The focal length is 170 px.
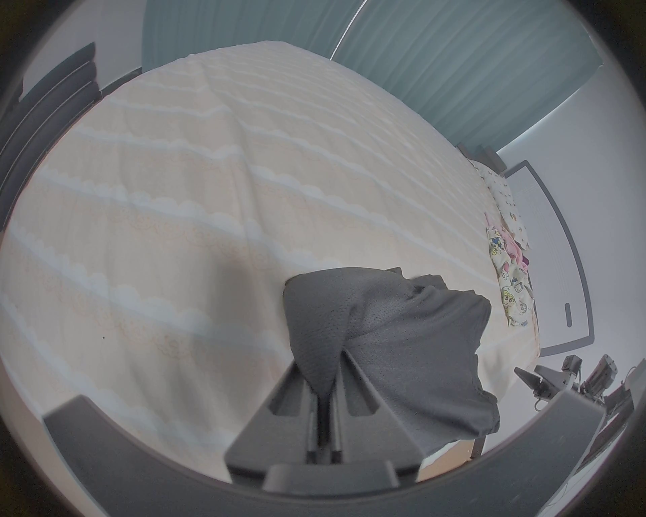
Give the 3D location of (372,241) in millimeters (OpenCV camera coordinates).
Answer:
(57, -18, 189)

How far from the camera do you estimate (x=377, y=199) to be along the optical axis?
0.221 meters

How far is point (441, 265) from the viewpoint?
0.240m

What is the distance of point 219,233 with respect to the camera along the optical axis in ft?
0.400

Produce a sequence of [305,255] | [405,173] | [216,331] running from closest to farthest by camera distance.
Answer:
[216,331] < [305,255] < [405,173]

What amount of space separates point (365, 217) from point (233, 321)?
16.9 centimetres

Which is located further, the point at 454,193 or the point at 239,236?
the point at 454,193

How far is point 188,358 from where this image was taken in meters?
0.085

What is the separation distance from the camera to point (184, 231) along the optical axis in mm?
110

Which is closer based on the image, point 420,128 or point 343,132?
point 343,132

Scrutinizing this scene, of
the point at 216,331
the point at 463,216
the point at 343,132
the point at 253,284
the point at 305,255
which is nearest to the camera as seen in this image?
the point at 216,331

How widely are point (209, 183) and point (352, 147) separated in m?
0.215

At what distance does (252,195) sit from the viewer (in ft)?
0.471

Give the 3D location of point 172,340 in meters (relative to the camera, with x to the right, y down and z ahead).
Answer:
(-0.096, 0.053, 0.085)

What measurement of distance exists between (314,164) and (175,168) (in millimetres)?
149

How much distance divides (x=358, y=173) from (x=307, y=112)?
148 mm

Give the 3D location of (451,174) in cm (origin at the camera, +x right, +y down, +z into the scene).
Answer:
(45.9, -29.5, 49.3)

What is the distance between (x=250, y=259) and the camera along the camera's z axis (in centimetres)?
12.6

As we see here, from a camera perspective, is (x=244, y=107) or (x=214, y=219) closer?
(x=214, y=219)

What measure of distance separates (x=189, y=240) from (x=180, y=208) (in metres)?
0.031

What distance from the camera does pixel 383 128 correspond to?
1.157 ft

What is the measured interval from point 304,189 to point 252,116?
14.1 cm

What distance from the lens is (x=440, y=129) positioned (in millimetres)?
1118
